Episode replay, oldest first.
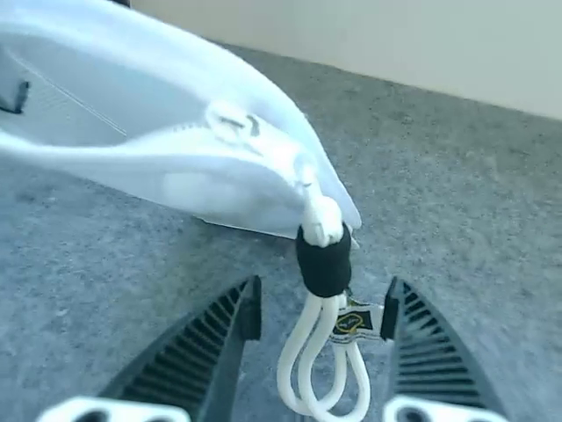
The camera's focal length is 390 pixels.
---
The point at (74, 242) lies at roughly 0.30 m from the camera.
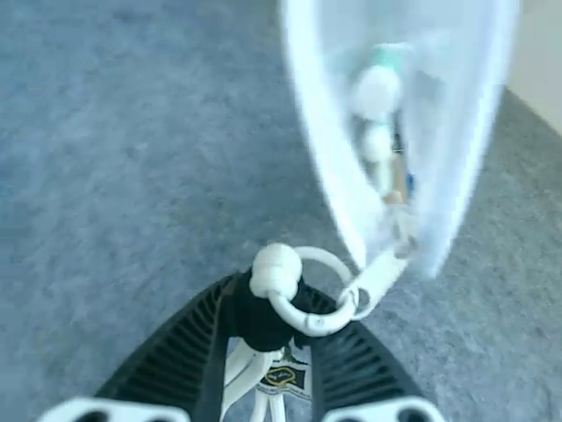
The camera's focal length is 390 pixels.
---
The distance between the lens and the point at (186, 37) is 0.34 m.
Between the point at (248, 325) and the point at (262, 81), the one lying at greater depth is the point at (262, 81).
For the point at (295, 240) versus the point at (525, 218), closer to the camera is the point at (295, 240).
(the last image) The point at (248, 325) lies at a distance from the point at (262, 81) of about 0.27 m.
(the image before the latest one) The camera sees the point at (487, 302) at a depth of 0.24 m.
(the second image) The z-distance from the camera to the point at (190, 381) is 0.08 m.
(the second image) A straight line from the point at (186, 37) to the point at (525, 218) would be 0.32 m long.
